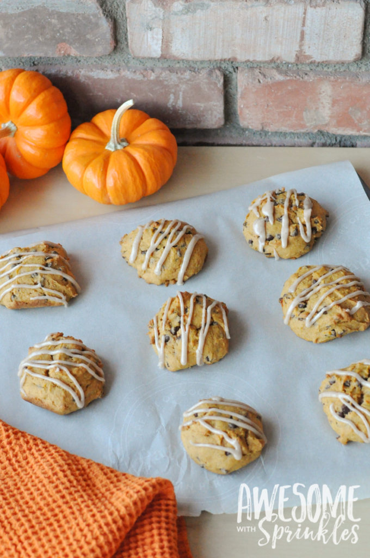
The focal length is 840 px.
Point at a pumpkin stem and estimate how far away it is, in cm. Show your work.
Pixel: (115, 128)
Endpoints: (113, 150), (125, 101)
Size in pixels = √((125 − 113)² + (150 − 101)²) = 50 px
True size ≈ 4.0 cm
Distance from the camera = focal length × true size / size in pixels = 840 × 4.0 / 50 = 67.2 cm
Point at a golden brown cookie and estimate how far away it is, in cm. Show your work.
Pixel: (164, 251)
Endpoints: (121, 248), (207, 253)
Size in pixels = √((207 − 121)² + (253 − 248)²) = 86 px
True size ≈ 6.5 cm
Distance from the camera = focal length × true size / size in pixels = 840 × 6.5 / 86 = 63.5 cm
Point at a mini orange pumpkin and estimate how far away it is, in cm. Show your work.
Pixel: (120, 156)
Endpoints: (63, 167), (176, 144)
Size in pixels = √((176 − 63)² + (167 − 144)²) = 115 px
True size ≈ 9.0 cm
Distance from the camera = focal length × true size / size in pixels = 840 × 9.0 / 115 = 65.7 cm
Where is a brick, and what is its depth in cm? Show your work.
Pixel: (145, 90)
Endpoints: (32, 68), (222, 100)
Size in pixels = √((222 − 32)² + (100 − 68)²) = 193 px
True size ≈ 15.7 cm
Distance from the camera = focal length × true size / size in pixels = 840 × 15.7 / 193 = 68.3 cm
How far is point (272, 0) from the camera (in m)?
0.623
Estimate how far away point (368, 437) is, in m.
0.547
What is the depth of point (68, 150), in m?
0.663
